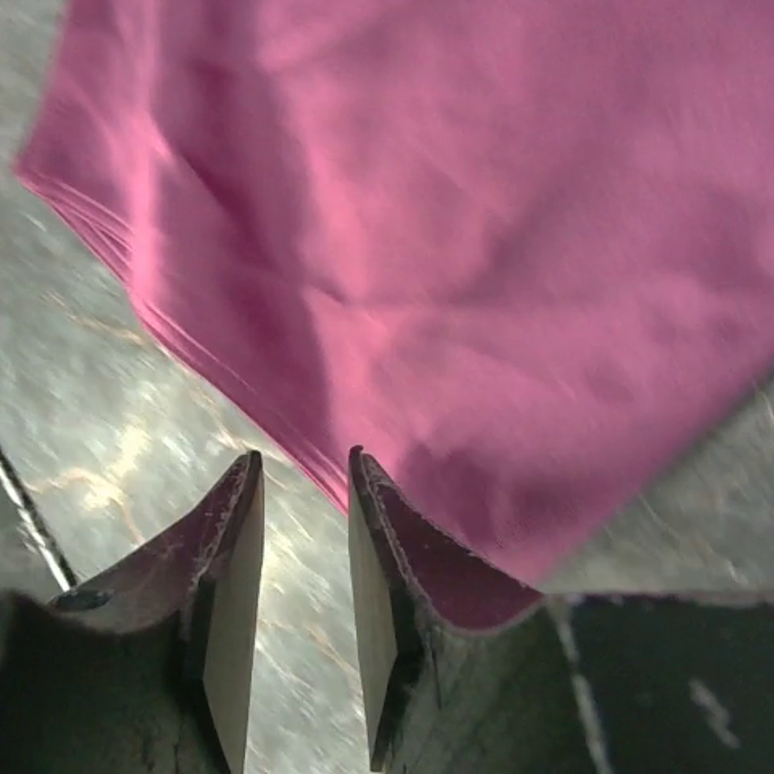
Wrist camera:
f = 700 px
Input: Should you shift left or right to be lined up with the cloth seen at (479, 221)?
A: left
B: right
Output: B
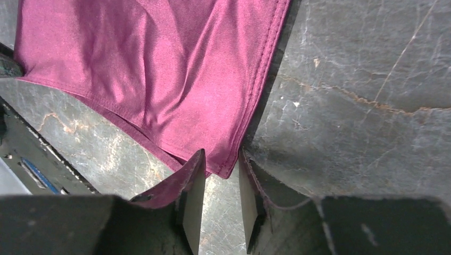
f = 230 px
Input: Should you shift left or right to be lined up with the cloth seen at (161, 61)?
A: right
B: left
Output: B
